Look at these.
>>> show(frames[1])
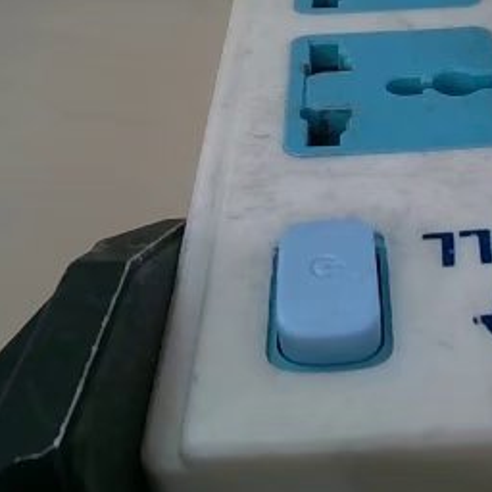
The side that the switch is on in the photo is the right.
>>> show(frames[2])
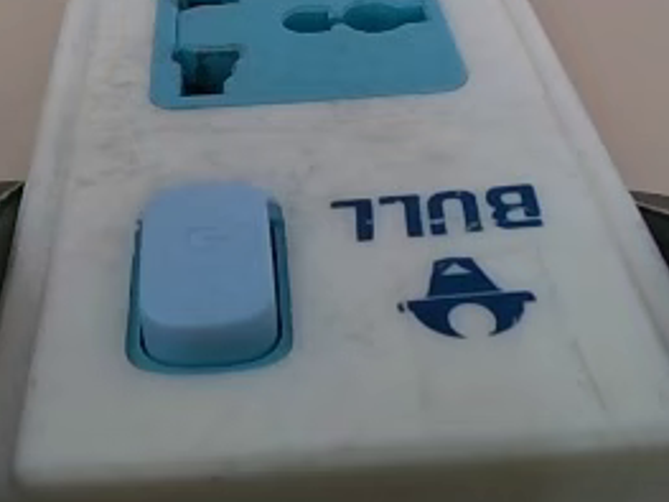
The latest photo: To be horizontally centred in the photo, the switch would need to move right.
